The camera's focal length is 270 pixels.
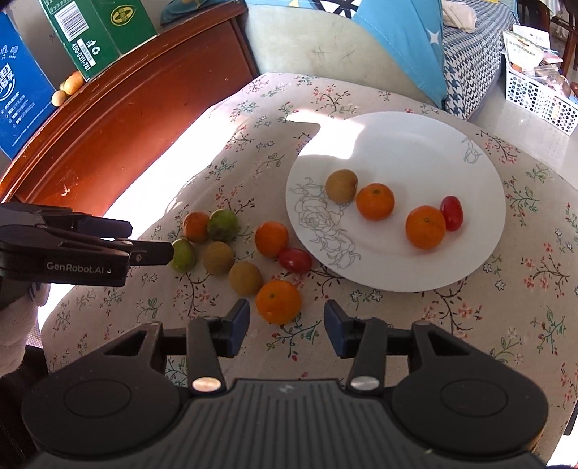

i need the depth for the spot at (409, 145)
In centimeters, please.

Looks like 24.3 cm.

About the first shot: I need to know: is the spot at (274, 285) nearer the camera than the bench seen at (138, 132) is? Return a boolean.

True

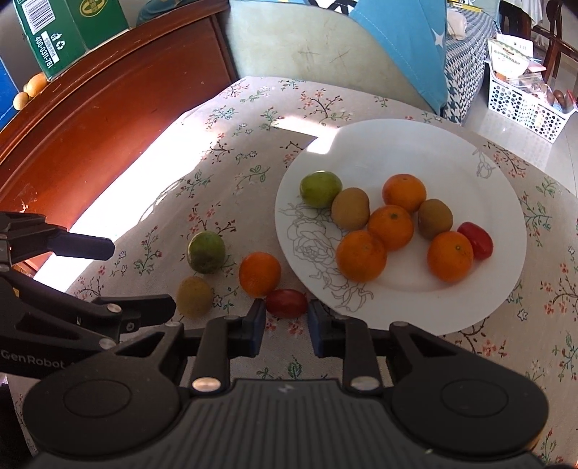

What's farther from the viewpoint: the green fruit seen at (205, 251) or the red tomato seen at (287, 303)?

The farther one is the green fruit.

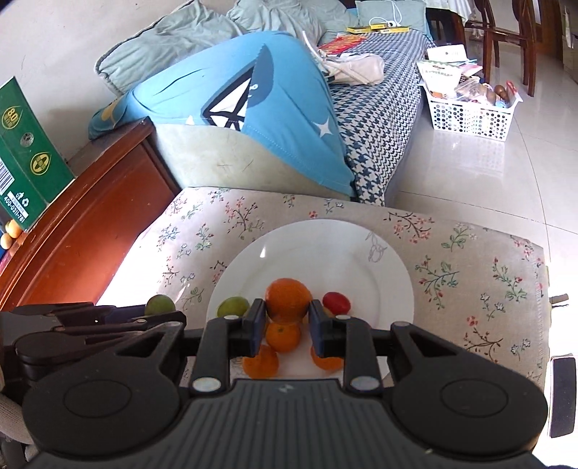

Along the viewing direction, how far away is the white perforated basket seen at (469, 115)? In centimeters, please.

About 78.3 cm from the camera.

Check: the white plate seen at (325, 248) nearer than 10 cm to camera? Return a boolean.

False

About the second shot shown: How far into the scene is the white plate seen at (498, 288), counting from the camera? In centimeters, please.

It's roughly 13.4 cm from the lens.

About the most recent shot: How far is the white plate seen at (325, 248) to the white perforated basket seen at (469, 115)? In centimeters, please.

About 98.6 cm, straight-line.

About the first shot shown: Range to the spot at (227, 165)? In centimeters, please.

It's 31.5 cm away.

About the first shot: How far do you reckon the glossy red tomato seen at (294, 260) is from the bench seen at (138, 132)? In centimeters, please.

Roughly 31.6 cm.

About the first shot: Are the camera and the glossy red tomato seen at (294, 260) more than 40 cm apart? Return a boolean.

False

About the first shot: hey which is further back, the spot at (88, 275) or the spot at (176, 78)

The spot at (176, 78), it's more distant.

